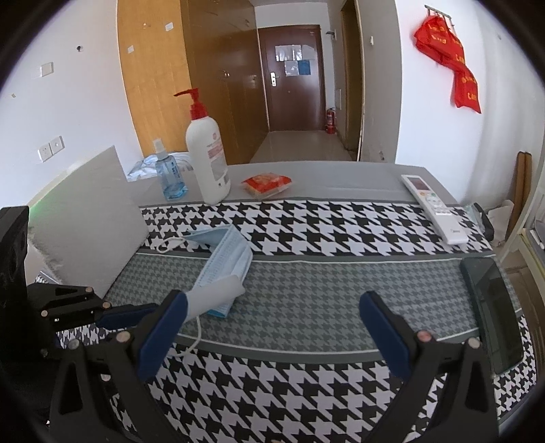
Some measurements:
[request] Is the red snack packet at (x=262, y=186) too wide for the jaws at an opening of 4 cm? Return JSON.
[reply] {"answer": true}
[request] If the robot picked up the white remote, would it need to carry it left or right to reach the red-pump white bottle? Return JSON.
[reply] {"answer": "left"}
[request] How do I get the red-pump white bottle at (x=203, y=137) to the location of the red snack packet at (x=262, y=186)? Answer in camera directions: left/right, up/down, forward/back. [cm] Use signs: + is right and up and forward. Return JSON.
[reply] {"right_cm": 8.7, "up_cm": -6.8, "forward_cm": 5.7}
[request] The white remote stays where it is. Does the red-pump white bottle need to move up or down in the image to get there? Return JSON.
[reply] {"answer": "down"}
